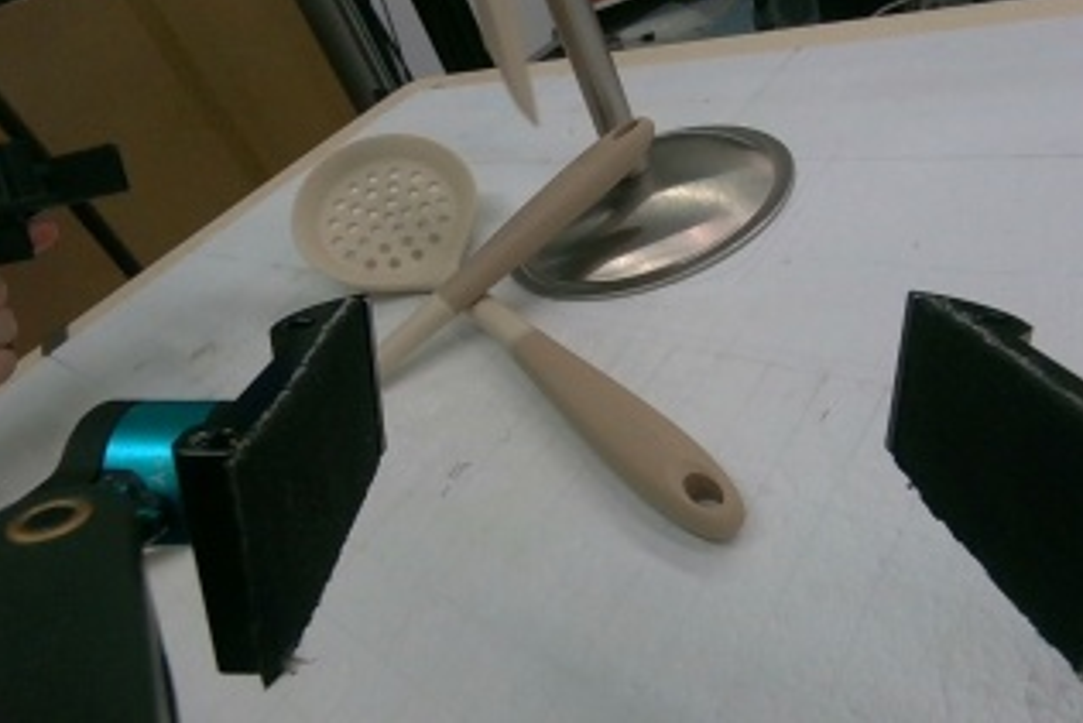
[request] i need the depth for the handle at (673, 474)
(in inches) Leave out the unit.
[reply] 8.2
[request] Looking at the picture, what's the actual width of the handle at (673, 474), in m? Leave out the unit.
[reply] 0.021
